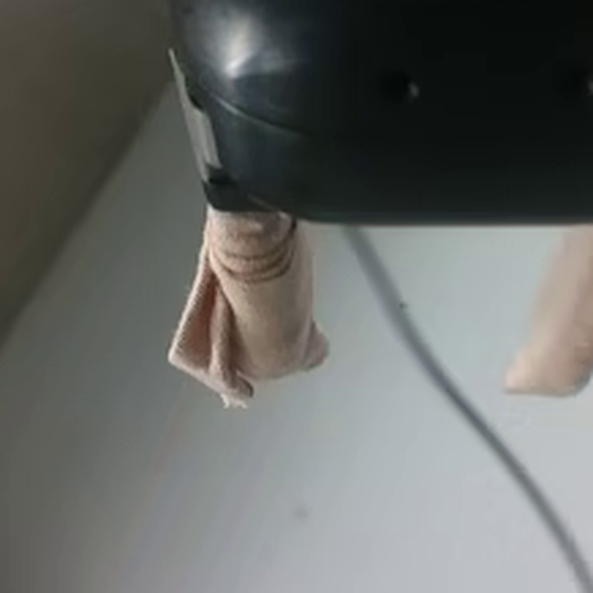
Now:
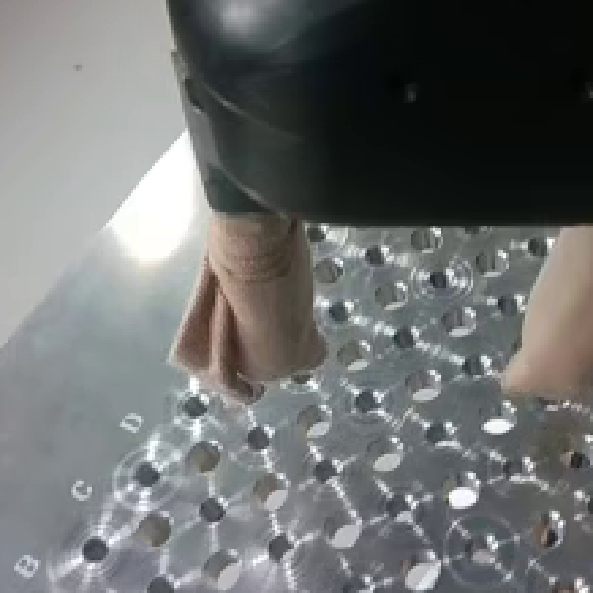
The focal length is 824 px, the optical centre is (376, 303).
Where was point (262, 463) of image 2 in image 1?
out of view
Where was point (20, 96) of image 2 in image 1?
[363, 347]
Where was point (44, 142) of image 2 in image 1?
[395, 394]
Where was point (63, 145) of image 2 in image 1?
[412, 395]
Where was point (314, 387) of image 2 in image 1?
out of view
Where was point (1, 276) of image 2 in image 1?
[387, 543]
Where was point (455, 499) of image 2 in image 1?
out of view
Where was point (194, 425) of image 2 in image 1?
out of view
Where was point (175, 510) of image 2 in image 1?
out of view
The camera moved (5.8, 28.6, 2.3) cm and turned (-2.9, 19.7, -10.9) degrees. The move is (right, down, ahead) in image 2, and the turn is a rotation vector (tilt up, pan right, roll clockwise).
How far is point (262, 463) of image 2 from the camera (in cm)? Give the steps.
Match in image 1: out of view, so can't triangulate
Depth ≈ 19.8 cm
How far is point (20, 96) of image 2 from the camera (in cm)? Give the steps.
Match in image 1: (363, 347)
Lens distortion: small
Without the rotation = (363, 347) rotated by (2.9, -19.7, 10.9) degrees = (63, 275)
Parallax in y = 275 - 96 = 179 px
Pixels from centre = 275 - 303 = -28 px
Depth = (focal length · move down - pixels from centre · move ahead) / parallax = (824 · 28.6 - (-28) · 2.3) / 179 = (23566.4 - (-64.4)) / 179 = 23630.8 / 179 = 132.0 cm
